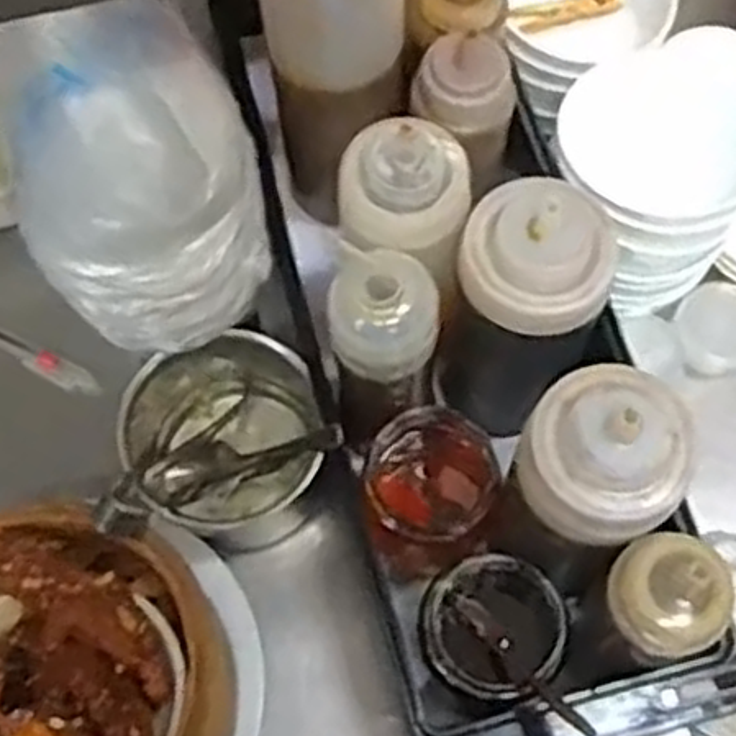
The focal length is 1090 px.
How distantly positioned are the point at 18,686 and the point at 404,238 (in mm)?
256

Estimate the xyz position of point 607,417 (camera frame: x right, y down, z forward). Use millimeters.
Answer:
(93, 19, 425)

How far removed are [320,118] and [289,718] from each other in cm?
30.8

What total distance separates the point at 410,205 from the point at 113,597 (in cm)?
21.7

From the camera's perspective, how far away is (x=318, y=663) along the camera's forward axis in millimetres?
569

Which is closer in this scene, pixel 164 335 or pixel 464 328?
pixel 164 335

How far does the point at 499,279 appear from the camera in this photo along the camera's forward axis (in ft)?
1.520

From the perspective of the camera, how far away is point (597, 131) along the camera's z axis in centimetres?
57.4

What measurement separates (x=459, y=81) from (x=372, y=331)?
12.4cm

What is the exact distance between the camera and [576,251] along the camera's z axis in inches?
17.93

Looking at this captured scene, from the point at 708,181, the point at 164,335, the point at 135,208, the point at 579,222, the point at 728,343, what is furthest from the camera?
the point at 728,343

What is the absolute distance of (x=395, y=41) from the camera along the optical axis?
1.683 feet

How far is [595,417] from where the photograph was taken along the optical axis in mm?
427

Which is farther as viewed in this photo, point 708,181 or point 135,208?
point 708,181

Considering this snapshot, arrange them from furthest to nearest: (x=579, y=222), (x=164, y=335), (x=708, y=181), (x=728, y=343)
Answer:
(x=728, y=343) > (x=708, y=181) > (x=164, y=335) > (x=579, y=222)

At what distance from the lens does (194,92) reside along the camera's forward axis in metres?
0.371

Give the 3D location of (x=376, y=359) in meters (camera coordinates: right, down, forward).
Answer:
(0.004, -0.004, 0.476)

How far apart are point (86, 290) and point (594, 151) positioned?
27.5 centimetres

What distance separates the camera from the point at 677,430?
1.419ft

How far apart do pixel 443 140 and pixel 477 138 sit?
0.056 m

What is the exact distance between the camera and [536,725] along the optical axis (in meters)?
0.466

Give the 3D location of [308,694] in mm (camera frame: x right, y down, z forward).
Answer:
(-31, 169, 565)
